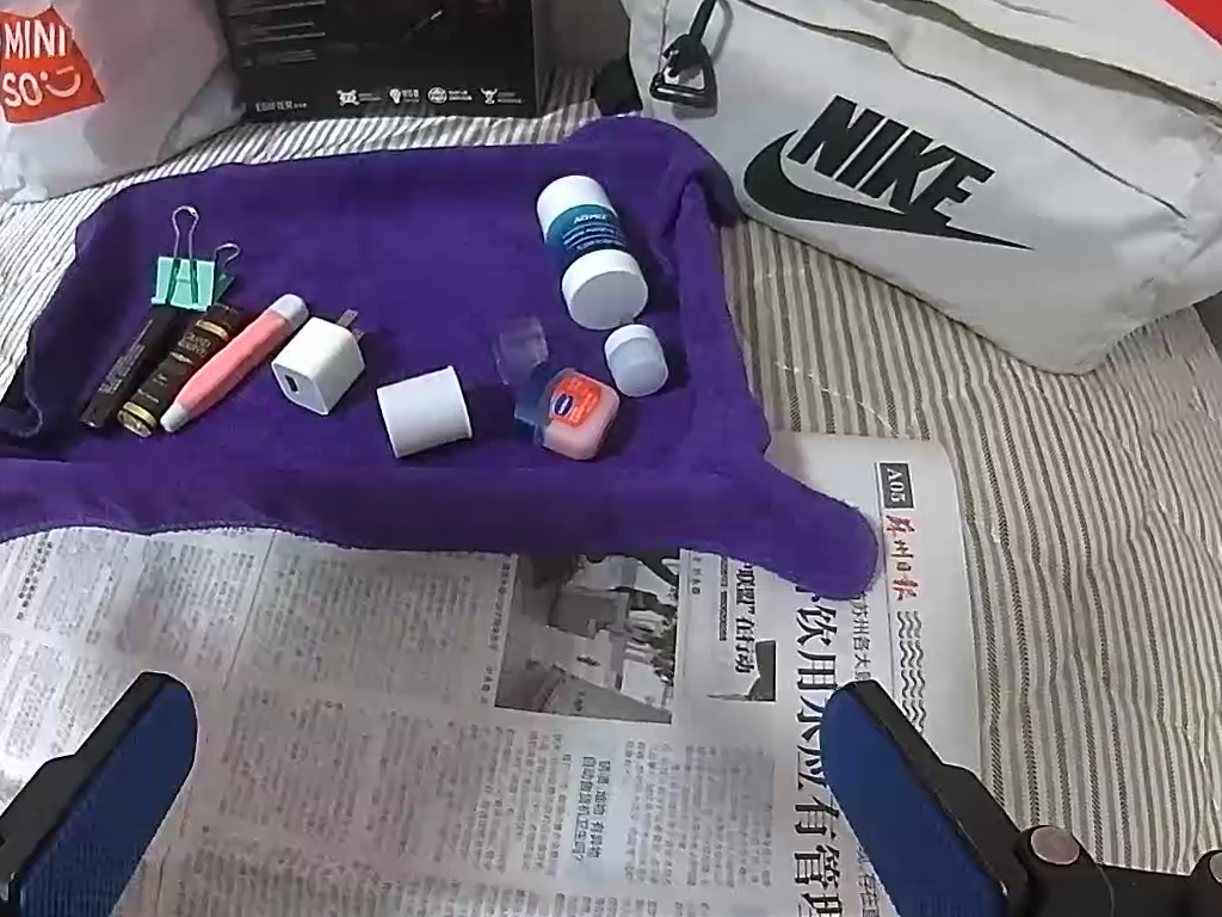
[request] The purple towel near column 425, row 242 and the white charger: which of them is farther from the lens? Reply in plain English.
[reply] As for the purple towel near column 425, row 242 and the white charger, the farther away is the purple towel.
[request] Looking at the white charger, how wide is it? Reply in plain English.
[reply] Edge to edge, the white charger spans 1.6 inches.
